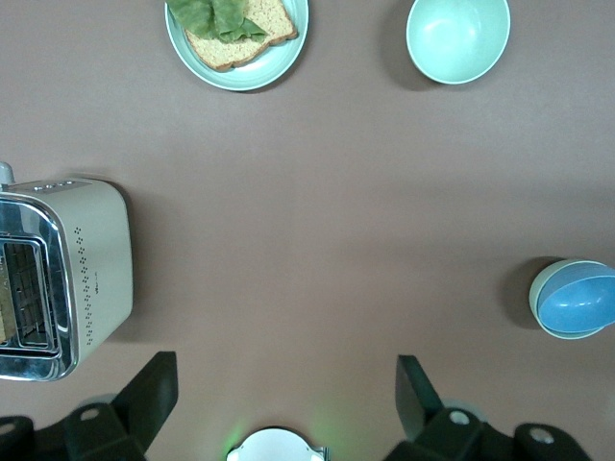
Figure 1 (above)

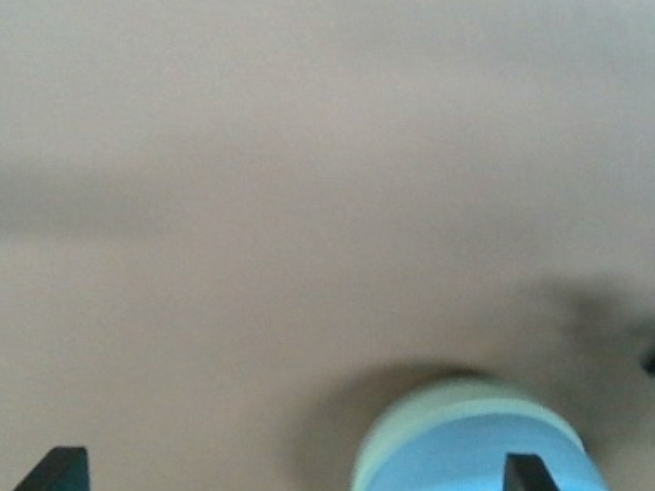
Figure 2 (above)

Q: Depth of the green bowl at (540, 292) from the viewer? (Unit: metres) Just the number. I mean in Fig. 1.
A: 0.585
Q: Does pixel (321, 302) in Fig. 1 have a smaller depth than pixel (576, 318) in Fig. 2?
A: no
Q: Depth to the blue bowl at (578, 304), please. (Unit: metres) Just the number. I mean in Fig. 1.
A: 0.585
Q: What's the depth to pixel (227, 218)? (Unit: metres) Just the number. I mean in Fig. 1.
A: 0.609
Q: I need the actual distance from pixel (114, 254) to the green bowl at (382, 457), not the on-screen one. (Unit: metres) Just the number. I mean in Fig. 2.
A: 0.169
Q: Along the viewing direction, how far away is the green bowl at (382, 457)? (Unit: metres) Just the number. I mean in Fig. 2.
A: 0.363
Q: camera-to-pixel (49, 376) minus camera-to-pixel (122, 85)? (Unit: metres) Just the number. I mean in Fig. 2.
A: 0.058
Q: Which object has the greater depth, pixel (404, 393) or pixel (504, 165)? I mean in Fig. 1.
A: pixel (504, 165)
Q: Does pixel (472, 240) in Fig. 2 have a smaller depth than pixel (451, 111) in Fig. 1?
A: yes
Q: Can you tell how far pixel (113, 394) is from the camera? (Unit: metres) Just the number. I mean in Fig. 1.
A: 0.697
